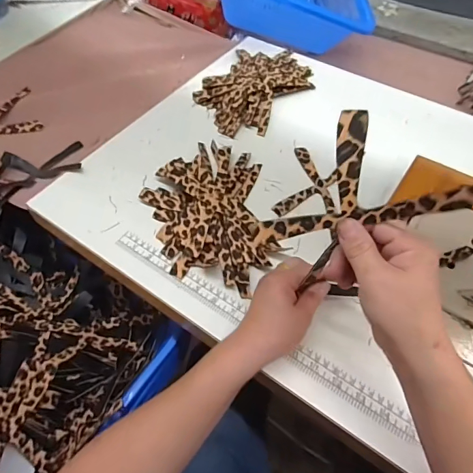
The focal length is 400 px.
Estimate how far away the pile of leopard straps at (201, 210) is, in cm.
51.1
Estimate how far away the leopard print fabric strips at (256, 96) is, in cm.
67.6
